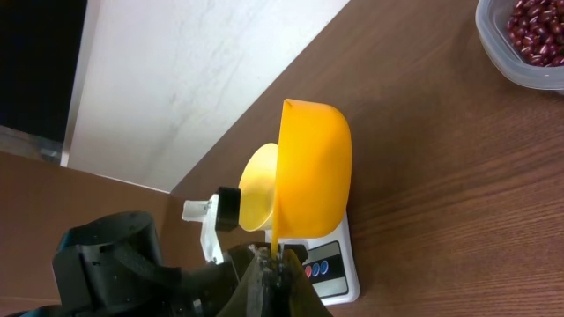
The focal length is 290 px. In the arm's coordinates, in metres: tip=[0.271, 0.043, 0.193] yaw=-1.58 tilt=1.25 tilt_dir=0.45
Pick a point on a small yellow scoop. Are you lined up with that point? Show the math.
Small yellow scoop: at (294, 185)
Spot straight below the gripper: (517, 308)
Error right in the picture ~ 0.009 m, after correcting for the viewing angle (in raw pixels, the point is left of the landing spot)
Error up in the picture ~ 0.026 m
Picture right, in the arm's axes = (cos(yaw), sin(yaw)) = (cos(-1.58), sin(-1.58)) = (-0.009, -1.000)
Picture up, in the arm's axes = (-sin(yaw), cos(yaw)) = (1.000, -0.009)
Move = error right * picture right + error up * picture up = 0.009 * (-0.009, -1.000) + 0.026 * (1.000, -0.009) = (0.026, -0.009) m
Target = tip + move = (0.271, 0.043) + (0.026, -0.009) = (0.297, 0.034) m
Distance to move = sqrt(0.026**2 + (-0.009)**2) = 0.028 m
Lined up (within 0.02 m)? 0.028 >= 0.02, so no
